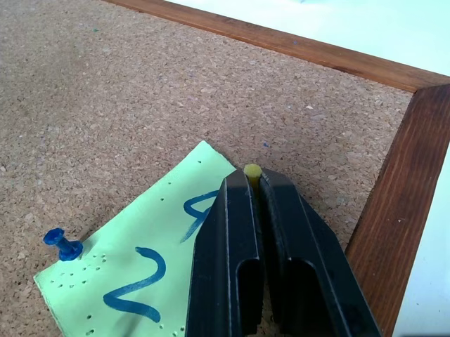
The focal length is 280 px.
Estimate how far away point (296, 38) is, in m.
0.17
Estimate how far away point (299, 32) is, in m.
0.18
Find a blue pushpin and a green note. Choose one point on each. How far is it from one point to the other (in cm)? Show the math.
Blue pushpin: at (71, 249), depth ≈ 9.6 cm
Green note: at (153, 224), depth ≈ 10.3 cm
Offset across the image ≈ 2.8 cm
Depth offset = 10.3 − 9.6 = 0.7 cm
Total distance = √(offset across the image² + depth offset²) = √(2.8² + 0.7²) = 2.9 cm
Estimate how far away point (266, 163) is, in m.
0.12
